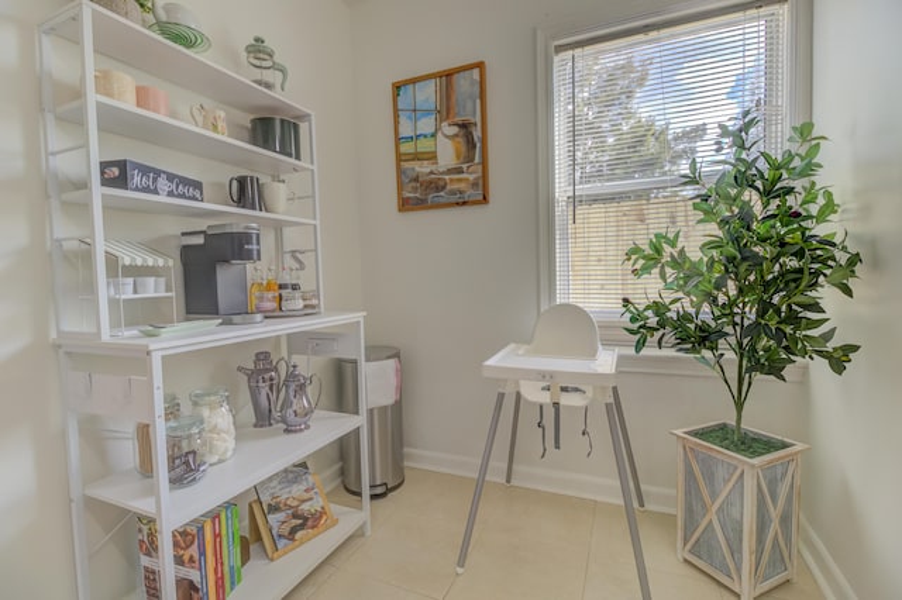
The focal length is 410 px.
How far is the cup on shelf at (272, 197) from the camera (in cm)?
158.6
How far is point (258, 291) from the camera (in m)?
1.490
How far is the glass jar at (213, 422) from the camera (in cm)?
129.6
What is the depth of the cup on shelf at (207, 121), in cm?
135.6
